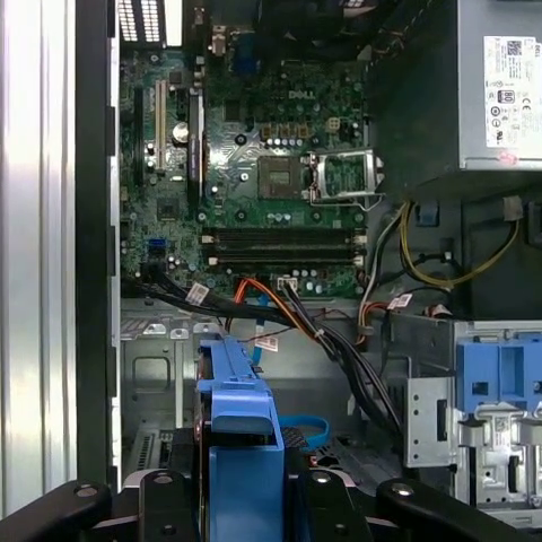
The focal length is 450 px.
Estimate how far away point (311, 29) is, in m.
0.352
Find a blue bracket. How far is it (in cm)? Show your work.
Position in the image: (519, 372)
Endpoints: (512, 340), (513, 405)
Size in pixels = √((513 − 512)² + (405 − 340)²) = 65 px
Actual size ≈ 4.4 cm
Distance from the camera = focal length × actual size ÷ size in pixels = 450 × 4.4 ÷ 65 = 30.5 cm
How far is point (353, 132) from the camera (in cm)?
44.6
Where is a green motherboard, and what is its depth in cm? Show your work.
Position in the image: (273, 117)
Endpoints: (238, 277), (245, 73)
Size in pixels = √((245 − 238)² + (277 − 73)²) = 204 px
Actual size ≈ 20.3 cm
Distance from the camera = focal length × actual size ÷ size in pixels = 450 × 20.3 ÷ 204 = 44.8 cm
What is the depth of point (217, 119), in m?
0.442
